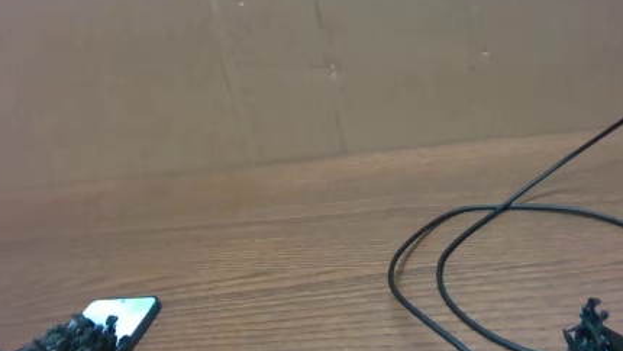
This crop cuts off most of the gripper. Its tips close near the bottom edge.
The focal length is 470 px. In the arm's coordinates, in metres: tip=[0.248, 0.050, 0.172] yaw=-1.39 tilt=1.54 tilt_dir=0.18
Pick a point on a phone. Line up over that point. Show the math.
Phone: pixel (134, 311)
Spot straight below the gripper: below the picture
Offset right in the picture ≈ -0.229 m
Offset up in the picture ≈ 0.252 m
Picture right, in the arm's axes = (cos(yaw), sin(yaw)) = (cos(-1.39), sin(-1.39)) = (0.180, -0.984)
Picture up, in the arm's axes = (-sin(yaw), cos(yaw)) = (0.984, 0.180)
Move = offset right * picture right + offset up * picture up = -0.229 * (0.180, -0.984) + 0.252 * (0.984, 0.180) = (0.207, 0.271) m
New position = tip + move = (0.248, 0.050) + (0.207, 0.271) = (0.455, 0.321) m
Length of the move = sqrt(0.207^2 + 0.271^2) = 0.341 m
Lined up before the move (within 0.02 m)? 0.341 >= 0.02, so no
